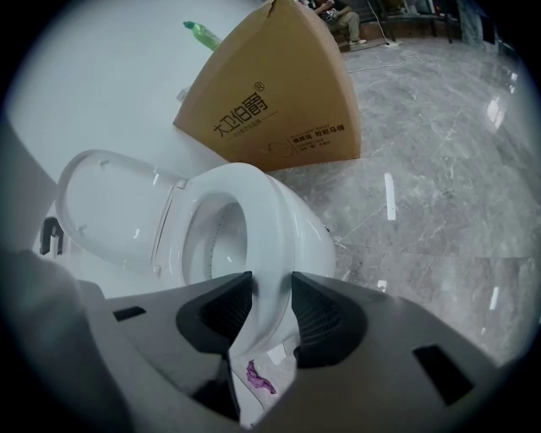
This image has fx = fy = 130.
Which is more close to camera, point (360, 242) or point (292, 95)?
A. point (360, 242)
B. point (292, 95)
B.
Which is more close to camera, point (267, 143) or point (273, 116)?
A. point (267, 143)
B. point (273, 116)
B.
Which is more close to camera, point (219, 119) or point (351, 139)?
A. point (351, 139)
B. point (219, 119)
A.
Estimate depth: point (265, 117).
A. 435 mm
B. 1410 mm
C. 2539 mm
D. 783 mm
A.
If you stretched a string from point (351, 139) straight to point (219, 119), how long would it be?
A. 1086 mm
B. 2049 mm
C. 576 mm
C.
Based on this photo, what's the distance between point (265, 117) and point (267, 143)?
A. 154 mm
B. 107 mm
A.
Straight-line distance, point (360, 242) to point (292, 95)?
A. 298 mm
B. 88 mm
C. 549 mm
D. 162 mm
C.
